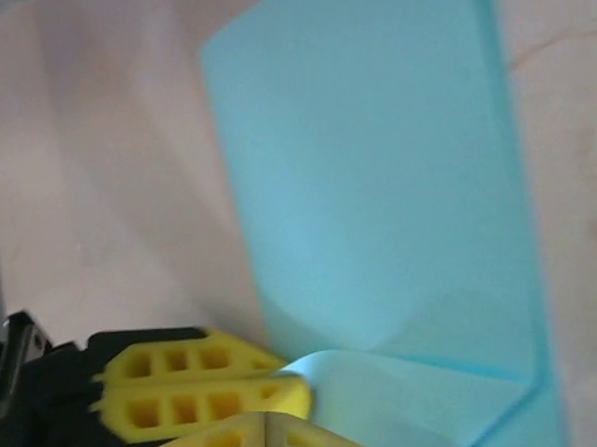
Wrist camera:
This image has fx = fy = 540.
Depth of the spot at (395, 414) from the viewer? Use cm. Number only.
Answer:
14.8
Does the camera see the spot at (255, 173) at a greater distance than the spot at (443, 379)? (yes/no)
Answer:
Yes.
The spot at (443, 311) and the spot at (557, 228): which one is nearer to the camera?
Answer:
spot at (557, 228)
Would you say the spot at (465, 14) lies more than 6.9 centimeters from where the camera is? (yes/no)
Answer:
Yes.
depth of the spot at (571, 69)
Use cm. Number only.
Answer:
10.0
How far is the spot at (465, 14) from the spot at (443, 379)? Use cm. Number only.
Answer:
8.3
